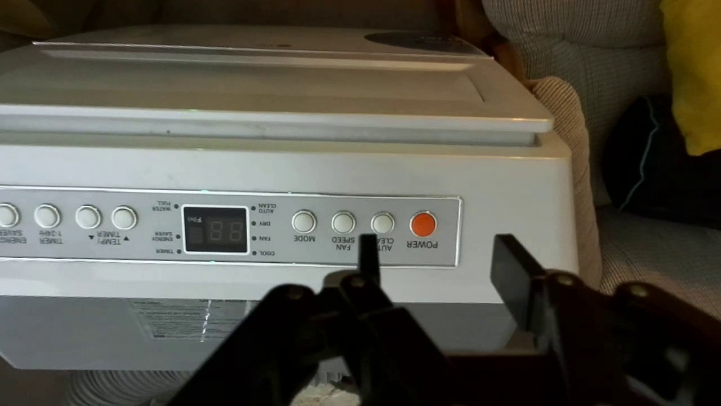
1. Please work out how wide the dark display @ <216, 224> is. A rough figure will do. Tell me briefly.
Maybe 4 cm.
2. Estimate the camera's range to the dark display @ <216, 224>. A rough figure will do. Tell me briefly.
About 27 cm.
